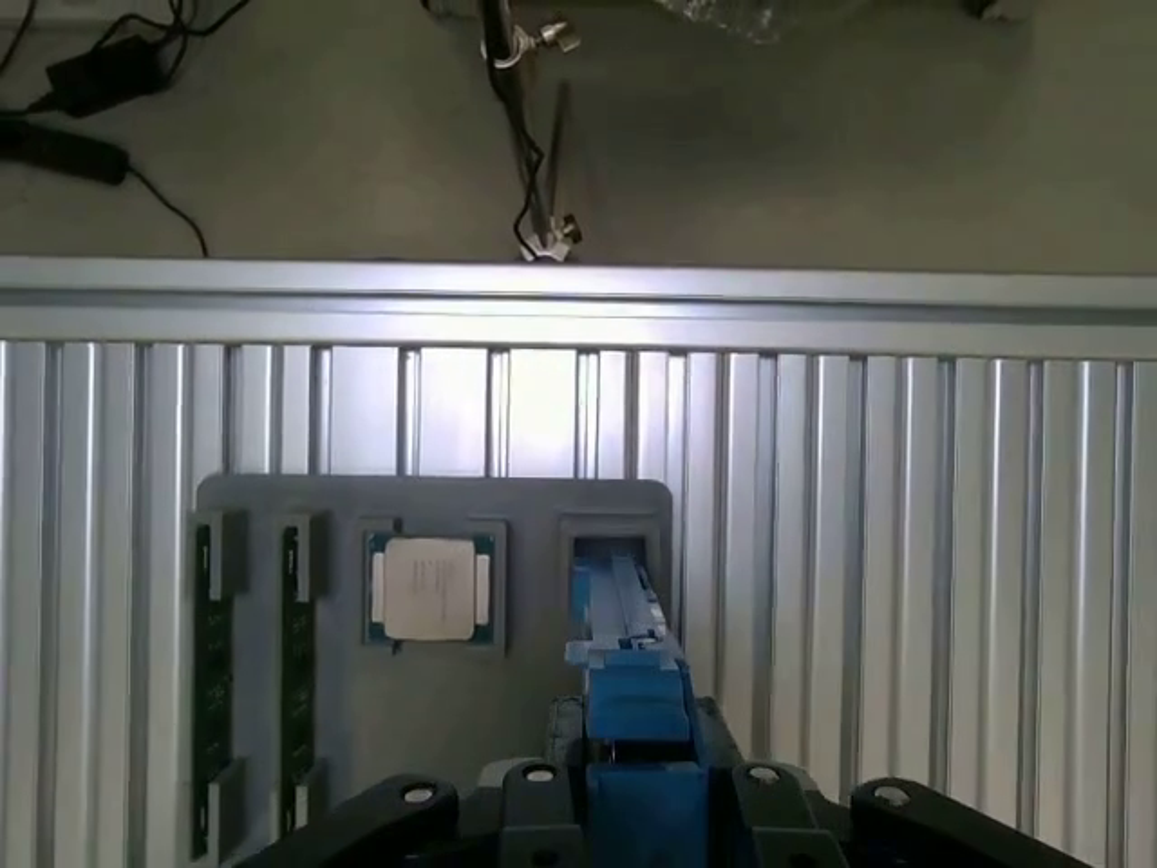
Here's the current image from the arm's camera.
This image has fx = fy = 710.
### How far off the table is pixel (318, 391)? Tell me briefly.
Pixel (318, 391) is 0.0 cm above the table.

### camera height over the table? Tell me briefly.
The camera is 31.3 cm above the table.

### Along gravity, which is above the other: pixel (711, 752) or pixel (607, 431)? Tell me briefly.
Of pixel (711, 752) and pixel (607, 431), pixel (711, 752) is higher.

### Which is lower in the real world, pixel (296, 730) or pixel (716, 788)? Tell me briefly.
The one that's lower is pixel (296, 730).

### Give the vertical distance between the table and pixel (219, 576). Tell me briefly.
Relative to the table, the height of pixel (219, 576) is 3.2 cm.

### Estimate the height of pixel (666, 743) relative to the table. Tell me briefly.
Measured up from the table, pixel (666, 743) is at 18.8 cm.

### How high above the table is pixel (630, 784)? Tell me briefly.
Relative to the table, the height of pixel (630, 784) is 19.9 cm.

